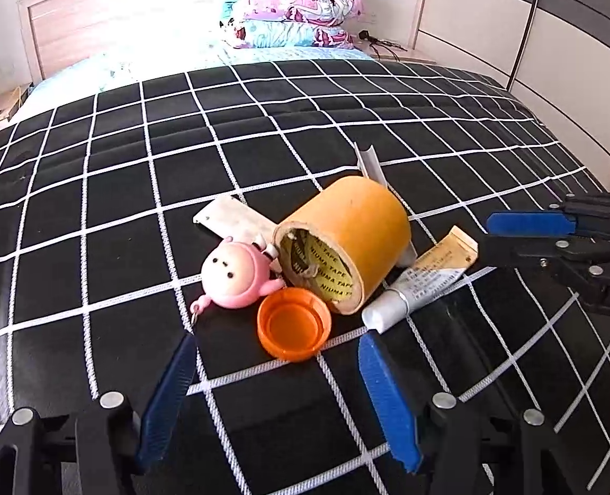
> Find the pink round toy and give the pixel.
(235, 275)
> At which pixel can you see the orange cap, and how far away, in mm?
(294, 325), 130 millimeters
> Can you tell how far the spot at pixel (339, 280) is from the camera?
The depth is 135 millimeters.
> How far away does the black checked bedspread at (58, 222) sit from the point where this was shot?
Maybe 155 millimeters.
